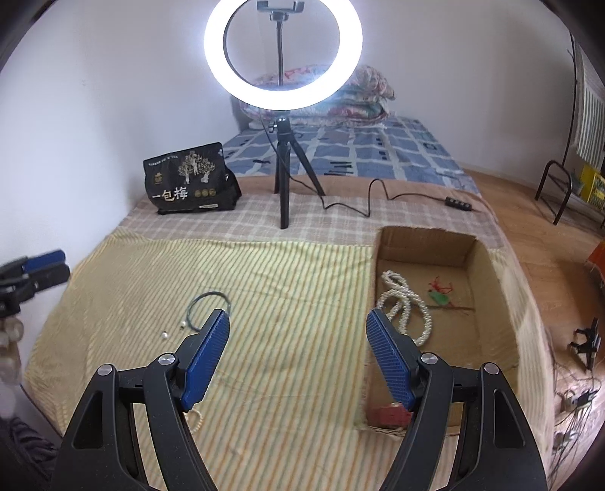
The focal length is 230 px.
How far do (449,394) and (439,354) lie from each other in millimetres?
226

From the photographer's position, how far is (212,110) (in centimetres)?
85.5

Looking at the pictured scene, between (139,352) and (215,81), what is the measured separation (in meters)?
1.085

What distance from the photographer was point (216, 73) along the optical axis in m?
0.298

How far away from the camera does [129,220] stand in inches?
20.66

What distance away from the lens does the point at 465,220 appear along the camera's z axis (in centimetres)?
40.1

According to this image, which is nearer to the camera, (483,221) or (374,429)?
(374,429)

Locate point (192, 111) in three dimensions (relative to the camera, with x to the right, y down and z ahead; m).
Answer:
(-0.416, -0.552, 0.735)

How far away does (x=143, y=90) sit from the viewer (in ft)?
1.560

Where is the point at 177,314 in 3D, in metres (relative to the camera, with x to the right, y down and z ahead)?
(-0.181, 0.094, 0.307)

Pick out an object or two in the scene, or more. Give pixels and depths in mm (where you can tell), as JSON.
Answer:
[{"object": "pearl necklace", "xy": [404, 306]}, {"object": "bangle", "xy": [208, 308]}, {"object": "cardboard box", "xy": [487, 286], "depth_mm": 233}]

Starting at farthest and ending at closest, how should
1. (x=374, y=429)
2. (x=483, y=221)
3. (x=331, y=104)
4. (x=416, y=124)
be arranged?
(x=416, y=124) > (x=331, y=104) > (x=483, y=221) > (x=374, y=429)

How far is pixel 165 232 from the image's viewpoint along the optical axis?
1.512 ft

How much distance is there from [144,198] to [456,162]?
1083mm

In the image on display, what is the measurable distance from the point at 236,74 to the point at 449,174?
653 millimetres

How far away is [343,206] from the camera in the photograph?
0.465 m

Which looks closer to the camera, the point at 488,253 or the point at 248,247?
the point at 488,253

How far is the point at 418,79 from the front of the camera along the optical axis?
1031mm
